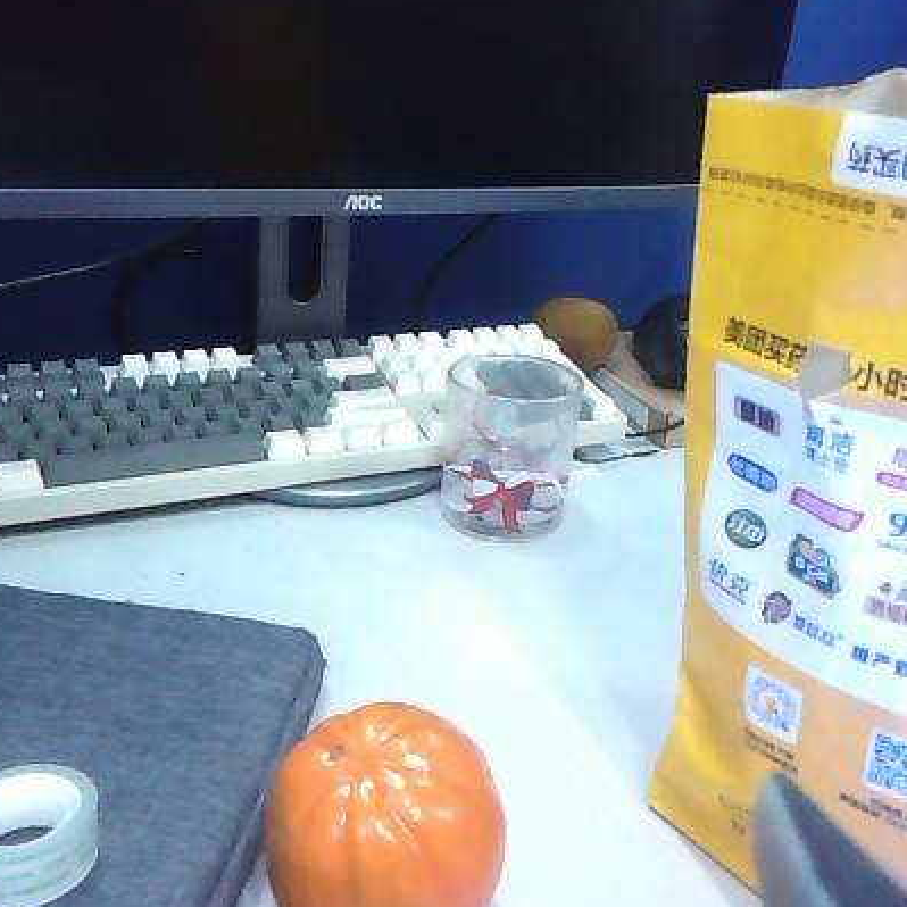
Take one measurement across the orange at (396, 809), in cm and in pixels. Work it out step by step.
Physical size ≈ 7.3 cm
Endpoints: (269, 809), (503, 809)
Size in the image = 503 − 269 = 234 px
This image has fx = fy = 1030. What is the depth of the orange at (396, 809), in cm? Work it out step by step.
Distance = focal length × physical size / size in the image = 1030 × 7.3 / 234 = 32.1 cm
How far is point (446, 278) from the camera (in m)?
0.801
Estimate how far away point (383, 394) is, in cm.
67.0
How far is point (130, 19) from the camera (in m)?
0.515
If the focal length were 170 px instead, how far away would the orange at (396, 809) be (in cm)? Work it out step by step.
Distance = focal length × physical size / size in the image = 170 × 7.3 / 234 = 5.3 cm
